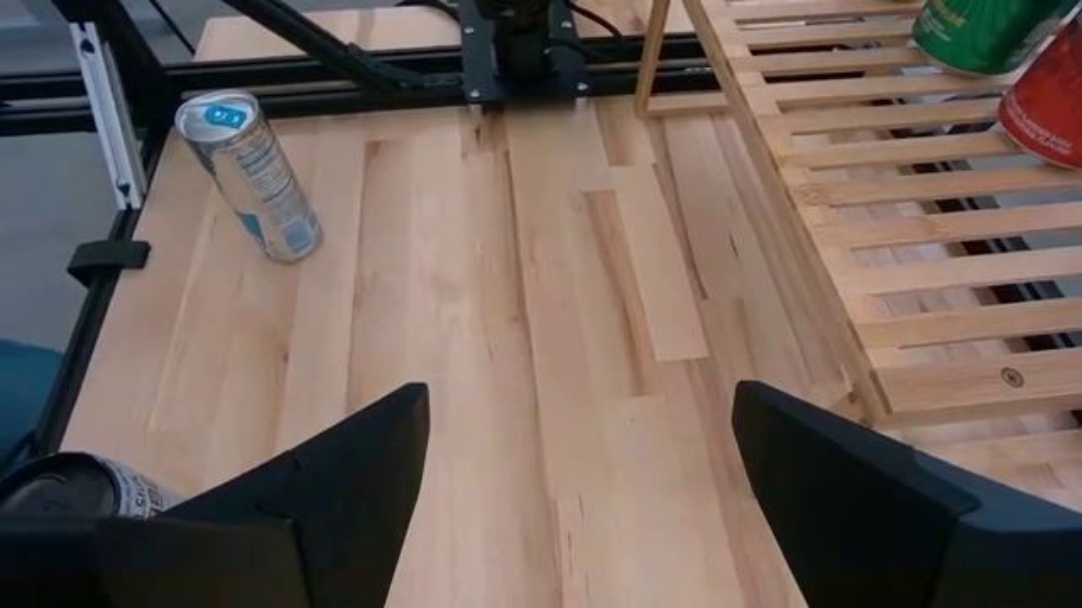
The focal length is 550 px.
**Question:** What's the depth to the green can at (978, 36)? Report lengths in cm. Answer in JSON.
**Answer:** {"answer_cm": 30.1}

**Question:** How wide does the hand have to open to take the silver can at (224, 127)? Report lengths in cm. Answer in JSON.
**Answer:** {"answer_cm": 5.1}

**Question:** how long is the silver can at (224, 127) actually, not in the image
Report lengths in cm. Answer in JSON.
**Answer:** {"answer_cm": 13.7}

**Question:** For the log: distance between the red can at (1042, 102) and the silver can at (224, 127)? Report lengths in cm. Answer in JSON.
**Answer:** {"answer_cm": 46.3}

